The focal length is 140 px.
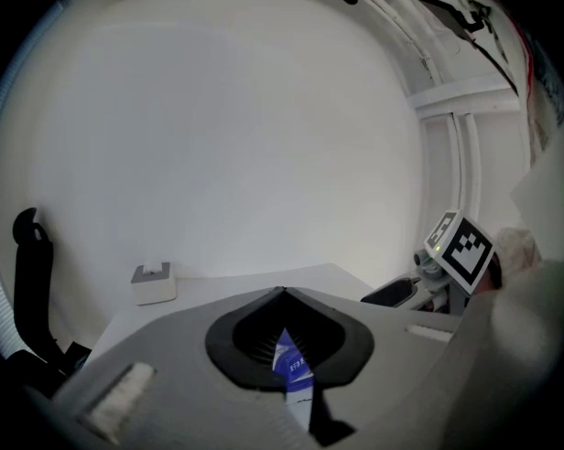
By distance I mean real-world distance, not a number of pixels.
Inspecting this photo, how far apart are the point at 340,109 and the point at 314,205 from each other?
1.552 feet

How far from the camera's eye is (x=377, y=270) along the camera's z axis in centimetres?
79.9

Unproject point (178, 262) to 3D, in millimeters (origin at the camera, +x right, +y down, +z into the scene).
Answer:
(-353, 128, 398)

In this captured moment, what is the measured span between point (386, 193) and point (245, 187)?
781mm

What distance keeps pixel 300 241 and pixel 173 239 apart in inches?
18.01

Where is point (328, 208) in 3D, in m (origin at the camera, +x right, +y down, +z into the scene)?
(0.193, -0.070, 0.558)

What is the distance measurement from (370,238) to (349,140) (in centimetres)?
52.5

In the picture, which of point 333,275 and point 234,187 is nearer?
point 234,187

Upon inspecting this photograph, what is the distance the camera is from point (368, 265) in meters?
0.747

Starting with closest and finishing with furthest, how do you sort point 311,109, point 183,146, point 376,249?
point 183,146 < point 311,109 < point 376,249

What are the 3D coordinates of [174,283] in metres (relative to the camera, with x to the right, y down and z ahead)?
(-0.332, 0.185, 0.346)

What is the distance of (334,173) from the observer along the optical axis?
0.538 metres

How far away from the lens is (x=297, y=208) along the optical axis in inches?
20.07

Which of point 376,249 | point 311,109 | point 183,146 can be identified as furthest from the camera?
point 376,249

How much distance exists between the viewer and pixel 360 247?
0.681 m

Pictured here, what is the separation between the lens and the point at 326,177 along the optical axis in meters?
0.528

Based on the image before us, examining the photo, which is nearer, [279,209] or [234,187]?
[234,187]

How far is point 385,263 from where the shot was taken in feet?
2.710

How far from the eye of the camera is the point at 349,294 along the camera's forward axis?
394 mm

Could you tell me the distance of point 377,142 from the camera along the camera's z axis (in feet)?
1.974

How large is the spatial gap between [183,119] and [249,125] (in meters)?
0.220

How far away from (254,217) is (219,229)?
122mm
